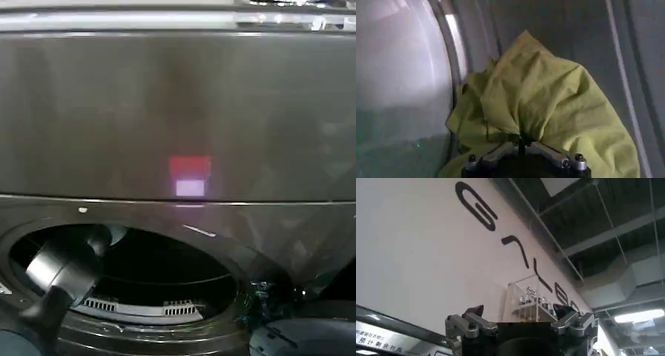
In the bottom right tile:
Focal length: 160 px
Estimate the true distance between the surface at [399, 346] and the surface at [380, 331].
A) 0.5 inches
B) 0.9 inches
B) 0.9 inches
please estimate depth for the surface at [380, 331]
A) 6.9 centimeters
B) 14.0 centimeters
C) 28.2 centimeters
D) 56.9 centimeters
B) 14.0 centimeters
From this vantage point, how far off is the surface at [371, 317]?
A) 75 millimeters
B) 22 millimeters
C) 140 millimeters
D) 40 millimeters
C) 140 millimeters
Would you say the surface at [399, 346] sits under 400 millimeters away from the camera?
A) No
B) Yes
B) Yes
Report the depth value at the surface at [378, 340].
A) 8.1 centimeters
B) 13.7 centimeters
B) 13.7 centimeters
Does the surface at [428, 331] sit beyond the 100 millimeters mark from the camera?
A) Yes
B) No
A) Yes
